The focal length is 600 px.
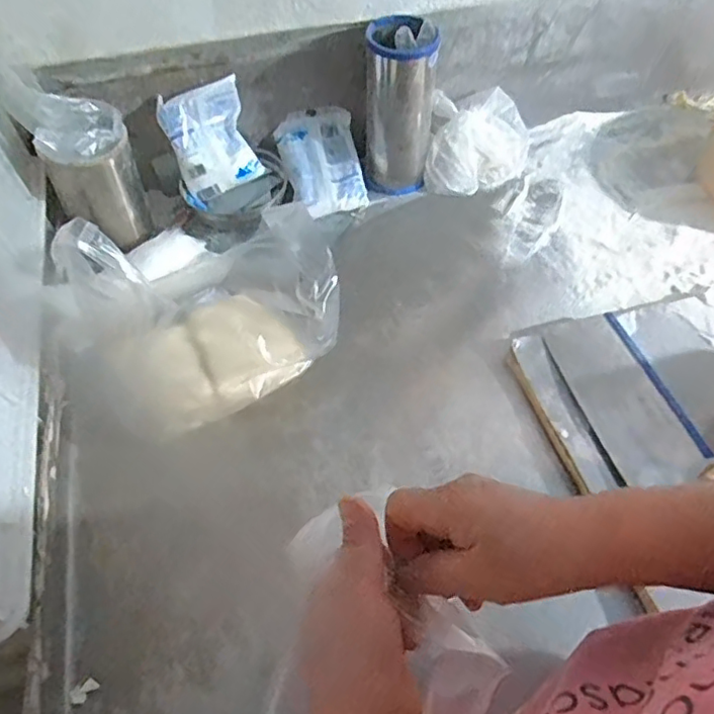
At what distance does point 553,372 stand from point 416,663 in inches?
16.66

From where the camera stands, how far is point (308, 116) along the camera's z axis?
85.1 cm

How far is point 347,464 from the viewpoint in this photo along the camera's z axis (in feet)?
2.026

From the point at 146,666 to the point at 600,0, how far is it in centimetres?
100.0

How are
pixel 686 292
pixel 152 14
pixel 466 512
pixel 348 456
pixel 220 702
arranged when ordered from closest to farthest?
pixel 466 512 < pixel 220 702 < pixel 348 456 < pixel 152 14 < pixel 686 292

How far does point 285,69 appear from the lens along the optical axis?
0.793m

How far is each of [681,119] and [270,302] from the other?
2.773 feet

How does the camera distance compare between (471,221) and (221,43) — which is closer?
(221,43)

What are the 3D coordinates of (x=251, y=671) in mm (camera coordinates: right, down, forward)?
(-87, 257, 492)

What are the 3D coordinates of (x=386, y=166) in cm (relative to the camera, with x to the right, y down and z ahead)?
(4.3, -27.5, 86.8)

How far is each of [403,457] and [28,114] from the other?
0.563 meters

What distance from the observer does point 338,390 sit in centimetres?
67.2

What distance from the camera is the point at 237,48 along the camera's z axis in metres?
0.755

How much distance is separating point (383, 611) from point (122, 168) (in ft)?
2.082

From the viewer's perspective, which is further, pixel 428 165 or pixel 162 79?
pixel 428 165

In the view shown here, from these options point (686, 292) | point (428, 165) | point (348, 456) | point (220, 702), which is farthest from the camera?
point (428, 165)

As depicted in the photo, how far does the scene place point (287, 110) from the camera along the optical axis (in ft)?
2.757

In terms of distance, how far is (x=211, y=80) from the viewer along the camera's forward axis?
30.72 inches

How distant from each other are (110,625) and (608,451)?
1.621 ft

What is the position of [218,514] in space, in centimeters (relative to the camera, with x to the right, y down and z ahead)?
(-13.3, 15.2, 57.9)

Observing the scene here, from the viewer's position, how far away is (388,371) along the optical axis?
68.9 cm

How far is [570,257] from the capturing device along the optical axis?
81.9 cm

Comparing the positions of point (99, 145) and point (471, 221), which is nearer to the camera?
point (99, 145)
